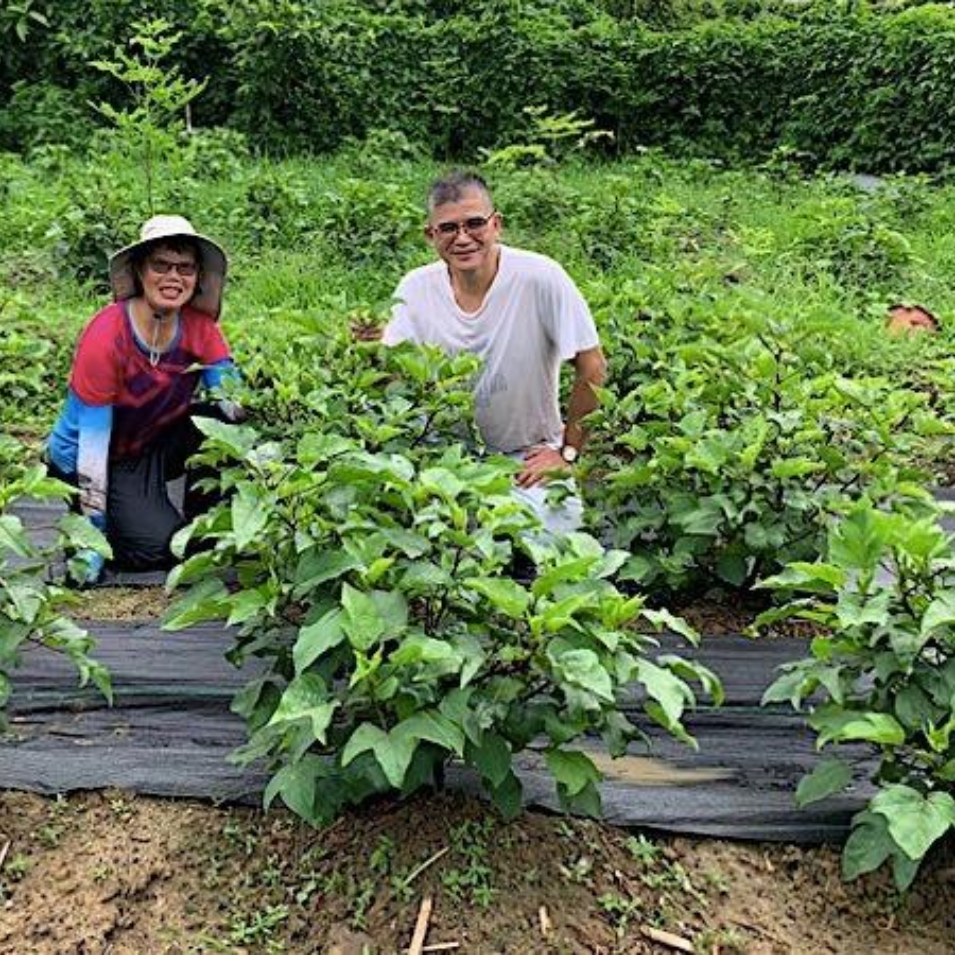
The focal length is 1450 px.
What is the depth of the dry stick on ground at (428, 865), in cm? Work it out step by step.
Opposite edges: (403, 886), (449, 846)
Physical size ≈ 11.0 cm
Size in the image = √((449 - 403)² + (886 - 846)²) = 61 px
Depth = focal length × physical size / size in the image = 1450 × 11.0 / 61 = 261.5 cm
